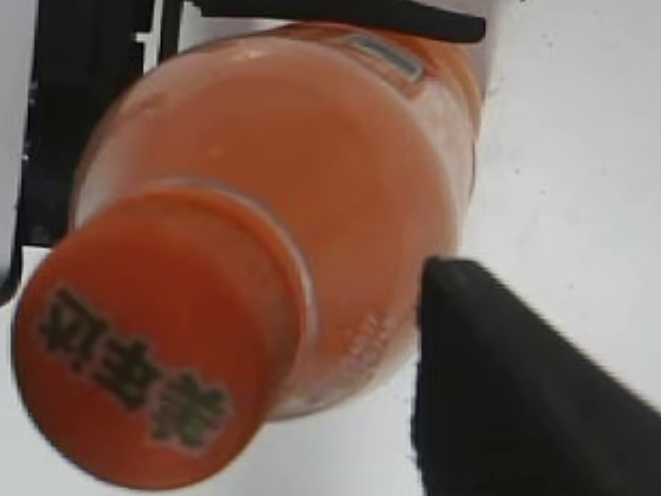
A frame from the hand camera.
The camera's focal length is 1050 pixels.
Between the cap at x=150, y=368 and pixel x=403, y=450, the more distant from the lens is pixel x=403, y=450.
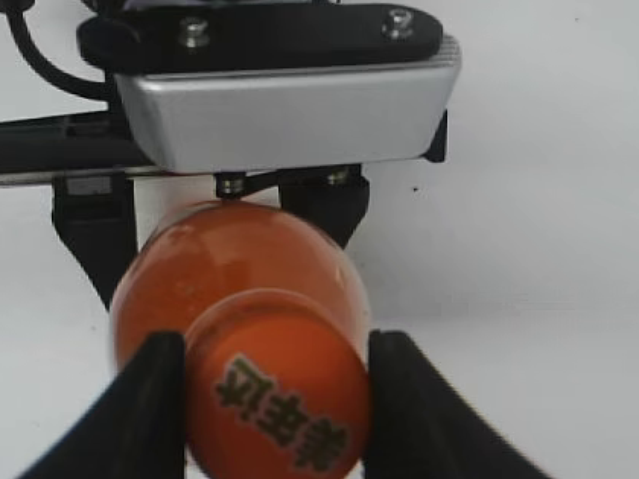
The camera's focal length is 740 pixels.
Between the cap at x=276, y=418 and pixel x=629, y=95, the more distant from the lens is pixel x=629, y=95.
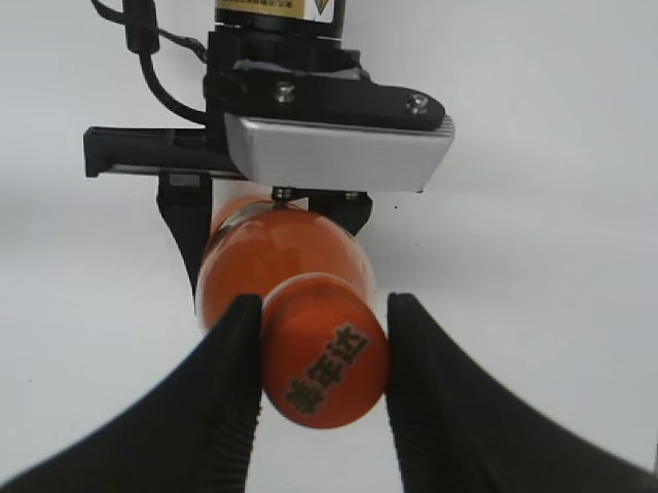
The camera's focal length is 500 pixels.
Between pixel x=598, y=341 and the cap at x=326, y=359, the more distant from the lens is pixel x=598, y=341.
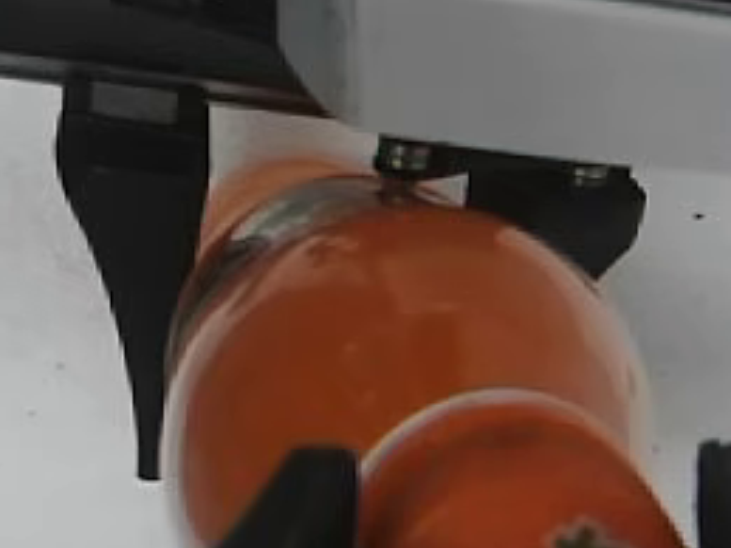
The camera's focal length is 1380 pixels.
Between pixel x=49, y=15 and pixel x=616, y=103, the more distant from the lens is pixel x=49, y=15.
